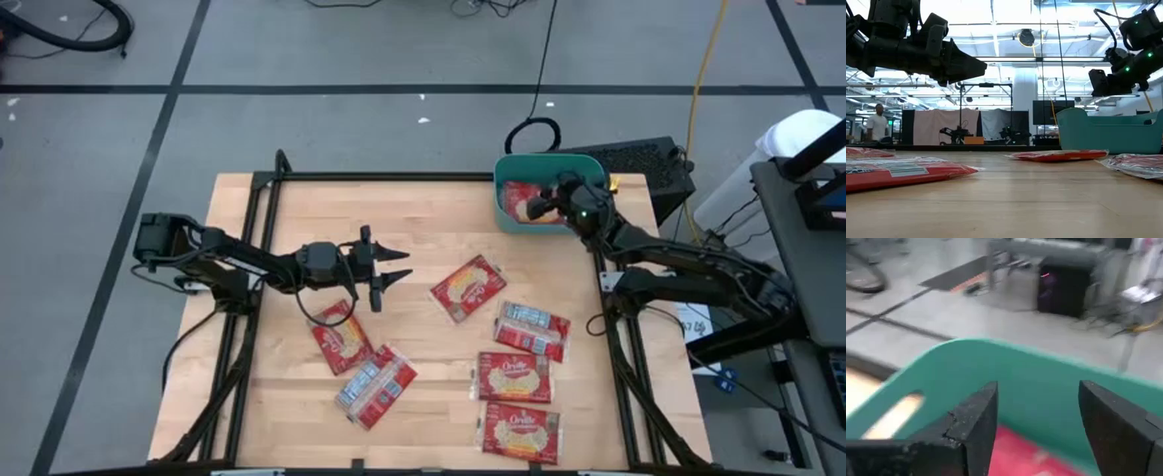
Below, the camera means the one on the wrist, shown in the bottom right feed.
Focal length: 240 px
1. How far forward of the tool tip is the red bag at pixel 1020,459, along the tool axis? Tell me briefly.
Approximately 9 centimetres.
